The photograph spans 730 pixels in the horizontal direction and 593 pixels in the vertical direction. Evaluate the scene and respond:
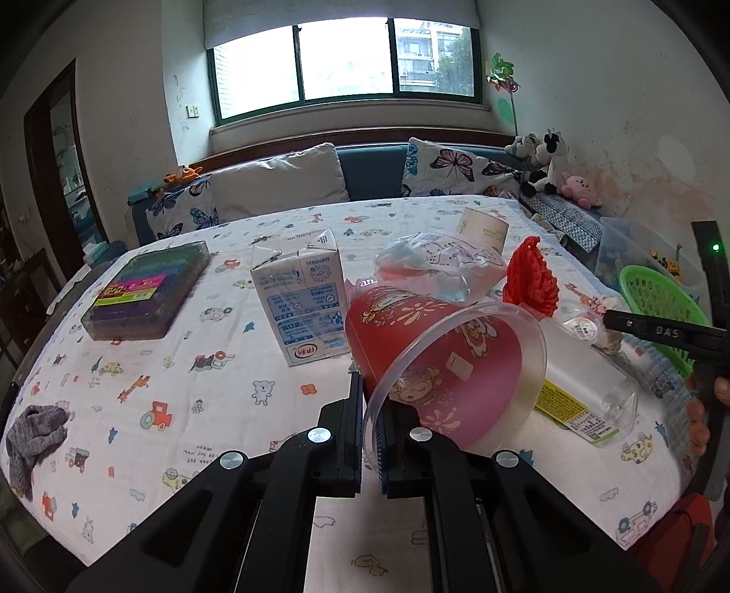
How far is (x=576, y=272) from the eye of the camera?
332mm

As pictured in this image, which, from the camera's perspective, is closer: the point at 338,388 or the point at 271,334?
the point at 338,388

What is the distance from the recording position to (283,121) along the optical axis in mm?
1544

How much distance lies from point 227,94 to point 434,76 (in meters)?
1.562

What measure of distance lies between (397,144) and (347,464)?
1.421 meters

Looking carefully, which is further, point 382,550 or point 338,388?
point 338,388

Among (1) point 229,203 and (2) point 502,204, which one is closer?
(2) point 502,204

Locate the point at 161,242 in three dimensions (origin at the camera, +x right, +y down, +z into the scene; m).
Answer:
(-0.520, -0.175, 0.571)

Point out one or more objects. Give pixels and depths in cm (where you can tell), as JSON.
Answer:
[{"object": "yellow label", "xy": [575, 402], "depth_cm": 14.4}, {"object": "crumpled clear bag", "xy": [434, 265]}, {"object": "grey glove", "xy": [34, 434]}, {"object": "milk carton", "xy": [304, 297], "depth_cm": 20.3}, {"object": "red printed plastic cup", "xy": [438, 365], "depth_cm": 14.0}]

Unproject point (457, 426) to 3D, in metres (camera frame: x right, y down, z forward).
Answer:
(0.049, 0.060, 0.132)

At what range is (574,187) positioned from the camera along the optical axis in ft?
2.999

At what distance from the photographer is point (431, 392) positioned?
5.33 inches

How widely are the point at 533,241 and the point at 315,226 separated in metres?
0.404

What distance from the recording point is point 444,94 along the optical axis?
1.576 metres

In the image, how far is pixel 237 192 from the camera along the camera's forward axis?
3.484 feet

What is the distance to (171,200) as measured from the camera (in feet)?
3.484

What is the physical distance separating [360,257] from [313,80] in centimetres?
197.1

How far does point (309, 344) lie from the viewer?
0.235 meters
